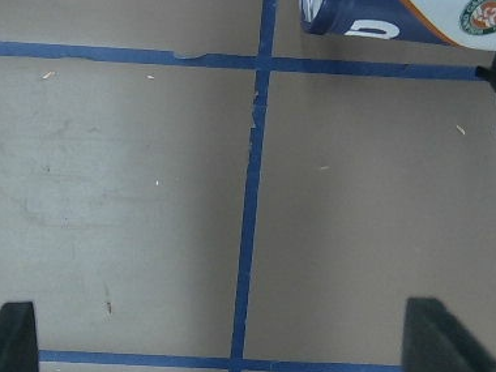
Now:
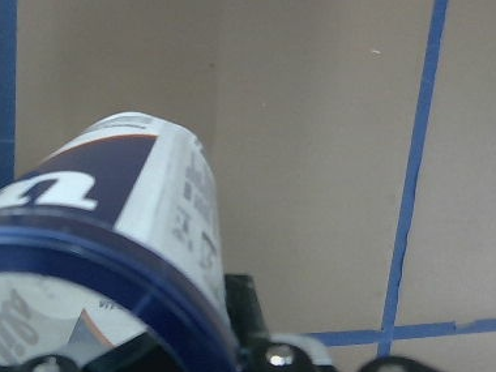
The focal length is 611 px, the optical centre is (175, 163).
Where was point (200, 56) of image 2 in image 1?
out of view
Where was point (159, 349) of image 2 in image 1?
on the gripper
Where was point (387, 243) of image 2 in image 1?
out of view
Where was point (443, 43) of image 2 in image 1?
out of view
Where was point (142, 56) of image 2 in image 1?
out of view
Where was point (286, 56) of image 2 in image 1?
out of view
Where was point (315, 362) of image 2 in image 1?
on the gripper
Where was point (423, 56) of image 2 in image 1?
out of view
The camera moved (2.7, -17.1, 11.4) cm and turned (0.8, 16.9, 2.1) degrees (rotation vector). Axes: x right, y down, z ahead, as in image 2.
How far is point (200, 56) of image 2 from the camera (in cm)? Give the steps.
Match in image 1: out of view, so can't triangulate
Estimated depth: about 31.4 cm
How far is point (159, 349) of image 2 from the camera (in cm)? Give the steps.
Match in image 1: it moves with the camera, so can't triangulate
Estimated depth: about 11.5 cm
